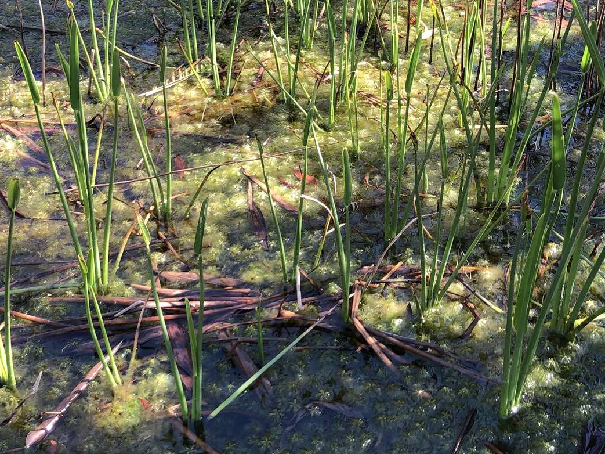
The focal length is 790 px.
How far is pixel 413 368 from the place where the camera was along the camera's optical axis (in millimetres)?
1469

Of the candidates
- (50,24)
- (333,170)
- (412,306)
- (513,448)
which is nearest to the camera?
(513,448)

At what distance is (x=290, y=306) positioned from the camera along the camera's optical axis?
5.18ft

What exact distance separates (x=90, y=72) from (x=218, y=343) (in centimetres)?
91

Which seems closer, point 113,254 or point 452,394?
point 452,394

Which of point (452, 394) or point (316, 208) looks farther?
point (316, 208)

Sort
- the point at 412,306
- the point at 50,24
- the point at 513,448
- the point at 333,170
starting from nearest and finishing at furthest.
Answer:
the point at 513,448, the point at 412,306, the point at 333,170, the point at 50,24

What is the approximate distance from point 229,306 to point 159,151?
582 millimetres

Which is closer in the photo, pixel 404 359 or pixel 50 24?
pixel 404 359

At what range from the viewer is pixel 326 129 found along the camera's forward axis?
2.05 meters

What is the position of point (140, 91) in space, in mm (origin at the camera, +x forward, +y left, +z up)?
(2223, 450, 379)

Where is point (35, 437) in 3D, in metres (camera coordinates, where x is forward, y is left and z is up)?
(1.37, 0.44, -0.34)

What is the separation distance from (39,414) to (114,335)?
192 millimetres

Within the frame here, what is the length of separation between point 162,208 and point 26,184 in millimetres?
379

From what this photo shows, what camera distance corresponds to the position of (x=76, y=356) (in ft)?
4.96

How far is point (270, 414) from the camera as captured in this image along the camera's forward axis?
1.40m

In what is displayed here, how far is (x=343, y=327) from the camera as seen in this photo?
5.03 ft

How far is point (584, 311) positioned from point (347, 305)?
1.57 feet

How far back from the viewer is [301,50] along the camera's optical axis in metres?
2.21

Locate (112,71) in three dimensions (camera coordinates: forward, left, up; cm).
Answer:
(130, 31, 25)

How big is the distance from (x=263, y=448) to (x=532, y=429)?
1.50ft

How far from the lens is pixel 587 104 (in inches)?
82.7

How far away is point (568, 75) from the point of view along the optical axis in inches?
89.4
